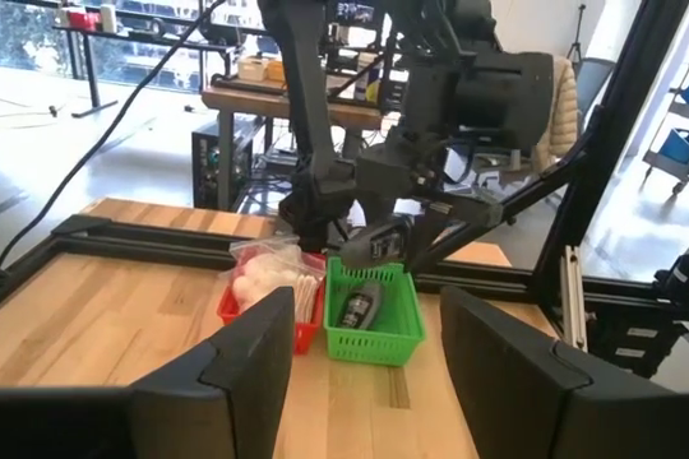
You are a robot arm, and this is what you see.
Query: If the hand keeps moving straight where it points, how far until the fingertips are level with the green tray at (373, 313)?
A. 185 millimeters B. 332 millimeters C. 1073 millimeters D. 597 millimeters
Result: B.
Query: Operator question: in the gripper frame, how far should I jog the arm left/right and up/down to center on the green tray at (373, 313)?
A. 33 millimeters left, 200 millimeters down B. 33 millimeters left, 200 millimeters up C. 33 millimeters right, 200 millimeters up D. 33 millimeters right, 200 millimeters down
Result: D.
